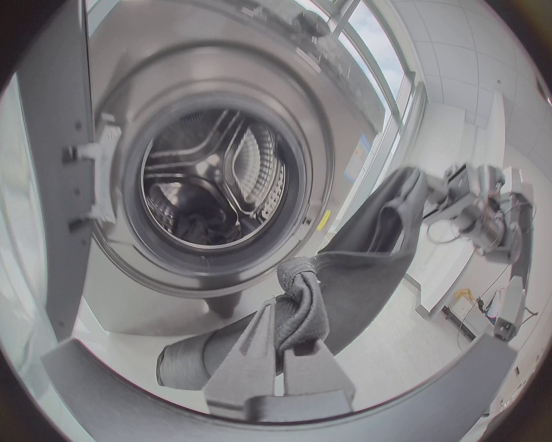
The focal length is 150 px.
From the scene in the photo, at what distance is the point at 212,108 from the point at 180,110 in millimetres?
41

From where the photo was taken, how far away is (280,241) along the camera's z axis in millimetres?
339

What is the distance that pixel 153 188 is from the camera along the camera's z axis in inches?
15.37

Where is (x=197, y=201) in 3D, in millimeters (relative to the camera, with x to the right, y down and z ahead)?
(-261, -62, 465)

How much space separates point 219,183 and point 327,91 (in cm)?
40.8

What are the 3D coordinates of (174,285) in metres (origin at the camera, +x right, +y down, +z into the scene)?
(-0.209, 0.136, 0.258)

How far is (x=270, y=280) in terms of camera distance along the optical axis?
0.39 metres

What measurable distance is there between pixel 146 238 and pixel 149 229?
28 mm

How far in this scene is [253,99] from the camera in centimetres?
17.1

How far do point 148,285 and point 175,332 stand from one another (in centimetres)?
23.6

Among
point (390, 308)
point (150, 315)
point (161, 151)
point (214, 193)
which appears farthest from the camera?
point (390, 308)

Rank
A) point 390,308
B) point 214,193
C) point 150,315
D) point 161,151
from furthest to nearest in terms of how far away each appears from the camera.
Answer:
point 390,308 > point 214,193 > point 161,151 > point 150,315

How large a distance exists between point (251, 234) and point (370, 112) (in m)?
0.42

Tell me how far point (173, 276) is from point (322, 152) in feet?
1.26

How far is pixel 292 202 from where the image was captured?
1.030ft

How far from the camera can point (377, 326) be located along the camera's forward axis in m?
0.72

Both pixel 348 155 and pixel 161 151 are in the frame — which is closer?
pixel 348 155

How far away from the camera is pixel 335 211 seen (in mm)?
379

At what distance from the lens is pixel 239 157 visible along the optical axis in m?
0.47

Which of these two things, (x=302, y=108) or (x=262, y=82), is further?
(x=302, y=108)

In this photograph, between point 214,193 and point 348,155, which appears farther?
point 214,193

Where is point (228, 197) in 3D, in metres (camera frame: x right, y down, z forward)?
(-0.172, -0.081, 0.527)

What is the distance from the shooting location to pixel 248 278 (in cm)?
35.0
